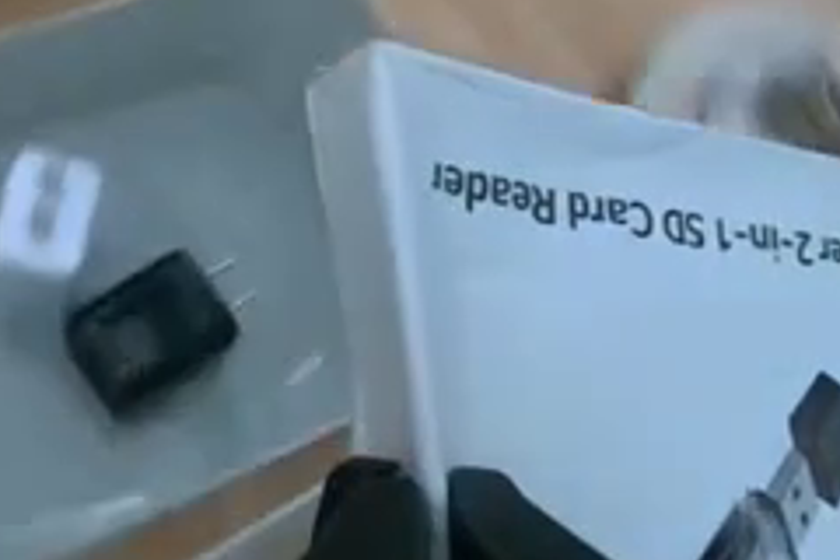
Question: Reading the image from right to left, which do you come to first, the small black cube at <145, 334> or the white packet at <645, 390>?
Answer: the white packet

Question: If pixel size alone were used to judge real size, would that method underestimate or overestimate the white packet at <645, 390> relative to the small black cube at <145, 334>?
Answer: overestimate

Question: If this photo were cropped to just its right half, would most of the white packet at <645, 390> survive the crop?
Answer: yes

